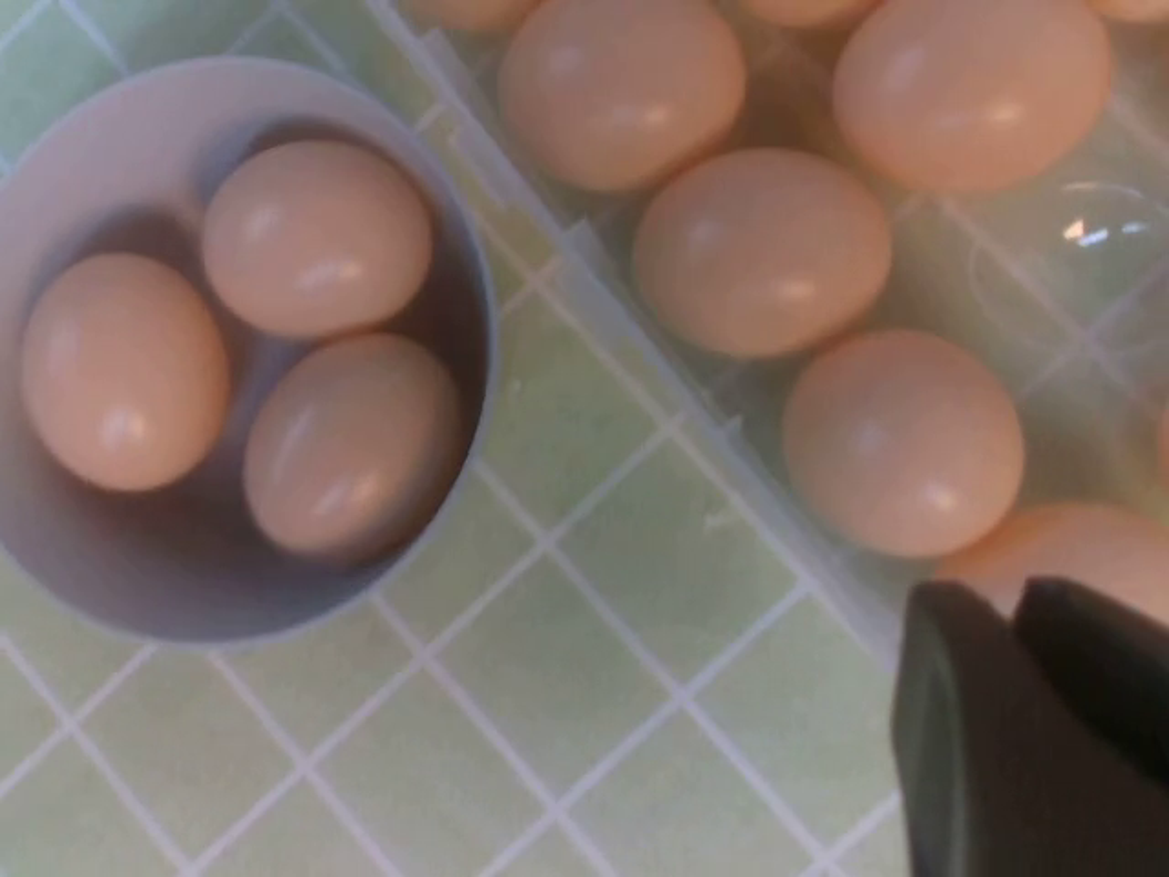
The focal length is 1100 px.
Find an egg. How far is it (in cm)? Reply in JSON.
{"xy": [123, 355], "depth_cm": 24.0}
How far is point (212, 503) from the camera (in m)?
0.268
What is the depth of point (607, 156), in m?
0.236
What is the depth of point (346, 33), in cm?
28.1
